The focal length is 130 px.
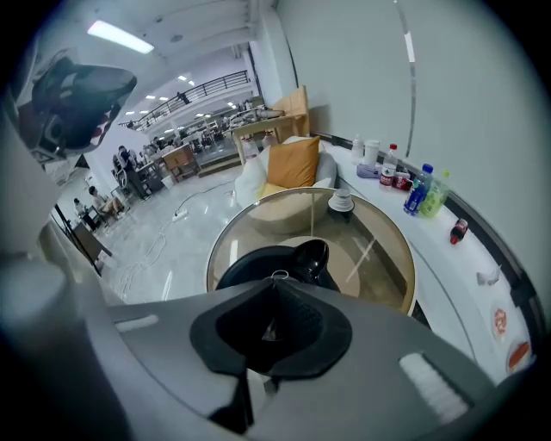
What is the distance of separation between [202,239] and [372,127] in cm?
165.0

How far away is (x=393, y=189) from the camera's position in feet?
1.716

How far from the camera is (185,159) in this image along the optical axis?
2.589 m

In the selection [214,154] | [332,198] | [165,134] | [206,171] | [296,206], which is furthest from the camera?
[165,134]

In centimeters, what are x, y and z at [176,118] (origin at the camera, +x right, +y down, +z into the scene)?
(-350.8, -341.1, 325.3)

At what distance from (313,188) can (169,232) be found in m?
1.703

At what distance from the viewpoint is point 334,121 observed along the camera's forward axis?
1.033 m

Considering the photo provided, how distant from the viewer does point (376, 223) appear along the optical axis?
0.382 metres

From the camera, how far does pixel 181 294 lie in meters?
0.759

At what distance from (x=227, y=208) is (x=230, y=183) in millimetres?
714

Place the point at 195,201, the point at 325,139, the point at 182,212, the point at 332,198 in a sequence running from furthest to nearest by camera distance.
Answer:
1. the point at 195,201
2. the point at 182,212
3. the point at 325,139
4. the point at 332,198

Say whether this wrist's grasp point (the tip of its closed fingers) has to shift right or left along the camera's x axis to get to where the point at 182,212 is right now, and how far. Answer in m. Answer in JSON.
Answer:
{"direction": "left", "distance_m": 1.264}

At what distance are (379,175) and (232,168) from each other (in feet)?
8.458

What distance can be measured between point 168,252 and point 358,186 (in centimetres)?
173.7

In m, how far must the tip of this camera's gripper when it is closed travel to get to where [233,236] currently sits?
0.391

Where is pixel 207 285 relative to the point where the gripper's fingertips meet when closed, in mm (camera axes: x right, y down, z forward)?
(-183, 145, 207)

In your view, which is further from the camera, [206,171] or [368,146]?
[206,171]

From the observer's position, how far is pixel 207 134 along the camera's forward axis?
3.690 metres

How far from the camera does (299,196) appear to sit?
0.577 m

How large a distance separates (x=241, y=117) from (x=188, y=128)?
3.719 metres

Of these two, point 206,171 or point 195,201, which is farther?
point 206,171

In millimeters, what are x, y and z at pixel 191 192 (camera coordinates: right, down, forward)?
(-1513, -407, 2082)

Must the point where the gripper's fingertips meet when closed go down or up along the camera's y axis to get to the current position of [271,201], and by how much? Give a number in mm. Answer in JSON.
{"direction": "up", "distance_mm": 115}

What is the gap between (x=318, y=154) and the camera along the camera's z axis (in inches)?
31.60

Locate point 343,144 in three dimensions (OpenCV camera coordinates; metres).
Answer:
(0.662, -0.696, 1.098)

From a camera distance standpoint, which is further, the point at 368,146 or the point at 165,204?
the point at 165,204

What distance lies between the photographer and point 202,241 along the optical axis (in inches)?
44.44
